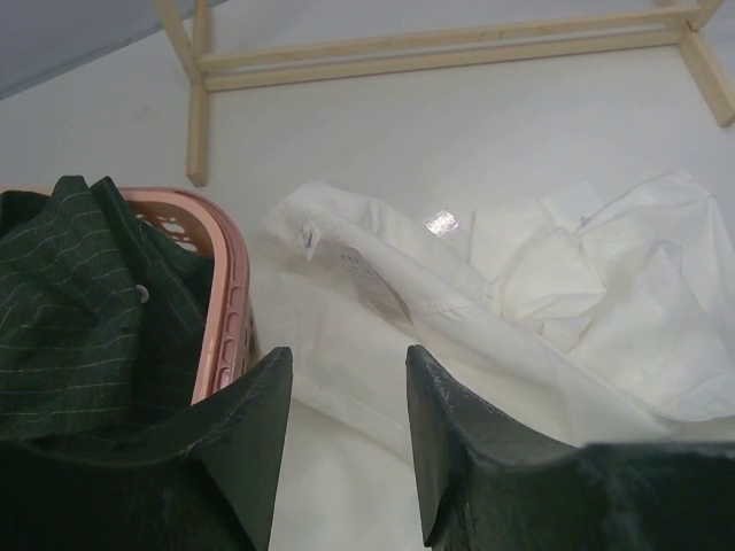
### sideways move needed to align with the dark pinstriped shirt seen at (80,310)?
Left 147 mm.

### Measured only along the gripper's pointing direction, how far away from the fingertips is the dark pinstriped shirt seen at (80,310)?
66 mm.

